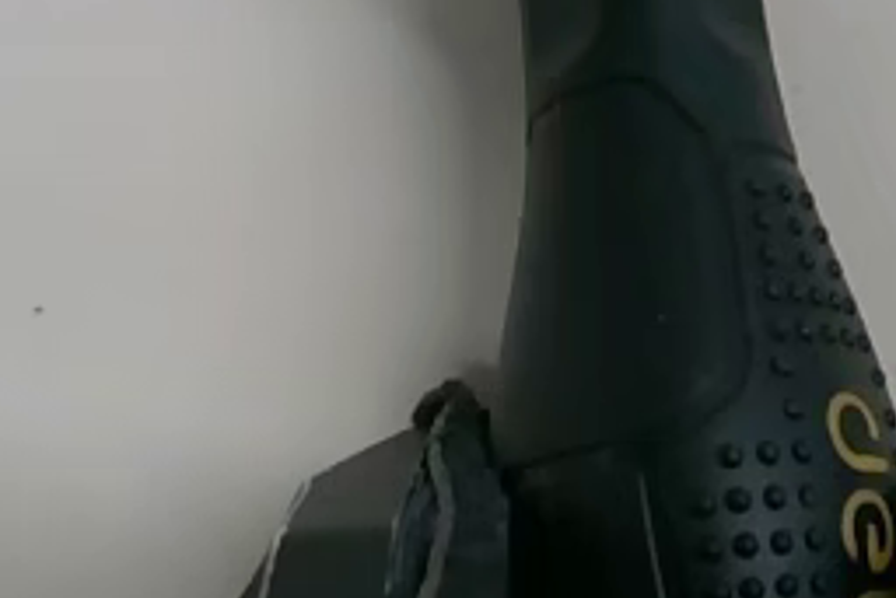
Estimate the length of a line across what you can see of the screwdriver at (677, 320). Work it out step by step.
Actual size ~ 2.2 cm
Edge pixels: (506, 336), (854, 304)
Size in pixels = sqrt((854 - 506)**2 + (336 - 304)**2) = 349 px
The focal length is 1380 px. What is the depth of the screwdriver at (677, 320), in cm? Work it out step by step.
Distance = focal length * actual size / size in pixels = 1380 * 2.2 / 349 = 8.7 cm
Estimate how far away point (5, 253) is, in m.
0.102
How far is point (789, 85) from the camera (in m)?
0.106
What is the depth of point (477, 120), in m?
0.101
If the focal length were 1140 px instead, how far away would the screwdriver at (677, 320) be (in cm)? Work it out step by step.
Distance = focal length * actual size / size in pixels = 1140 * 2.2 / 349 = 7.2 cm
